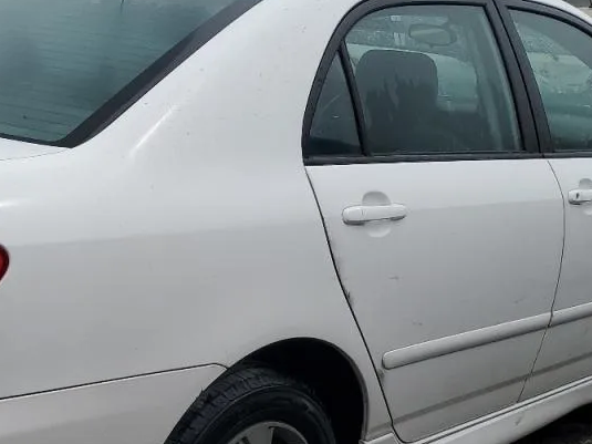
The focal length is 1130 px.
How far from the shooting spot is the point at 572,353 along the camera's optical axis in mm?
3613

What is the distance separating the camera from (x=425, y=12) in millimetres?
3200

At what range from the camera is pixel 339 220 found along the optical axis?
2.63m

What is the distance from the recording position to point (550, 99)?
352cm

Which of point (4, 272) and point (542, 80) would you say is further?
point (542, 80)

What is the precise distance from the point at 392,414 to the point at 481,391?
0.44 metres

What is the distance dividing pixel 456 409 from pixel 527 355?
335 millimetres

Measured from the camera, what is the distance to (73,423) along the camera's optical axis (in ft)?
6.84

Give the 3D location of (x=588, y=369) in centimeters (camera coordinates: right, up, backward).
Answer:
(95, -48, -376)

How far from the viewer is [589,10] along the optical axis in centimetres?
1092

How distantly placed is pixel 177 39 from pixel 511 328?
4.25 ft

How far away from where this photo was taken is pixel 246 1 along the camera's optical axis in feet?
8.97

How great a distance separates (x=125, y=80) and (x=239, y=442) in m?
0.84

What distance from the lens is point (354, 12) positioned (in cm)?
289

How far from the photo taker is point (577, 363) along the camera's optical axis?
368 centimetres

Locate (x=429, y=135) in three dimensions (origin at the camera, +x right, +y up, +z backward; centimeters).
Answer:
(35, 22, -304)

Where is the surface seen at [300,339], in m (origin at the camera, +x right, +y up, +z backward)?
(0.01, -0.27, -2.56)

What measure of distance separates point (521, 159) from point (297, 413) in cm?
113

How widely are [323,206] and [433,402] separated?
74 centimetres
